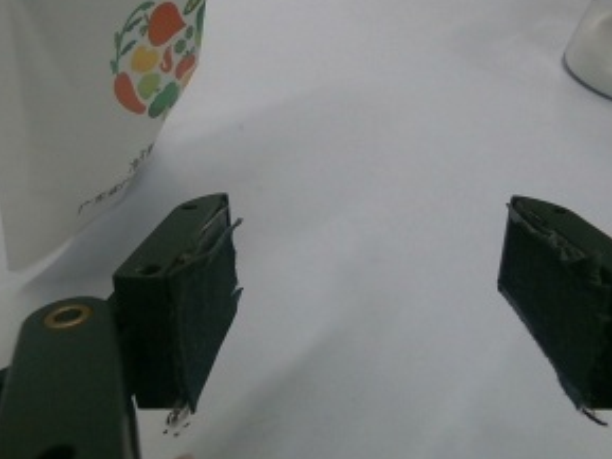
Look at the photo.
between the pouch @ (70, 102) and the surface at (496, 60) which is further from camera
The surface at (496, 60)
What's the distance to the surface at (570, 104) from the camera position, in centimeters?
Around 27.0 centimeters
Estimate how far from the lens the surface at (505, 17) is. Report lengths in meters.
Around 0.345 meters
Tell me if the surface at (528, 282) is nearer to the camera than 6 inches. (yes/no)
Yes
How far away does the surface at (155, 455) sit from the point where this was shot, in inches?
Around 4.9 inches
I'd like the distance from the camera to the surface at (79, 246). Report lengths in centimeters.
Around 16.9 centimeters
